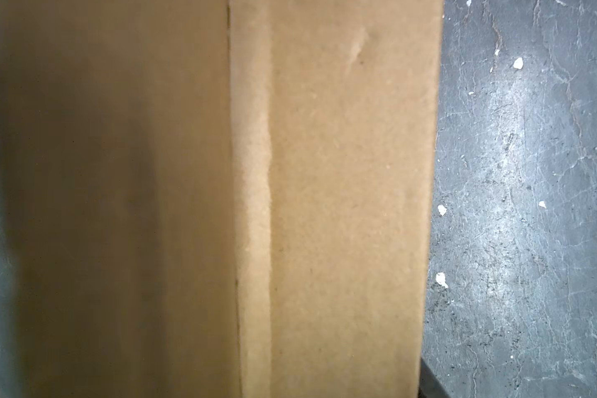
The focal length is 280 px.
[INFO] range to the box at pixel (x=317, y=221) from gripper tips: 55 mm
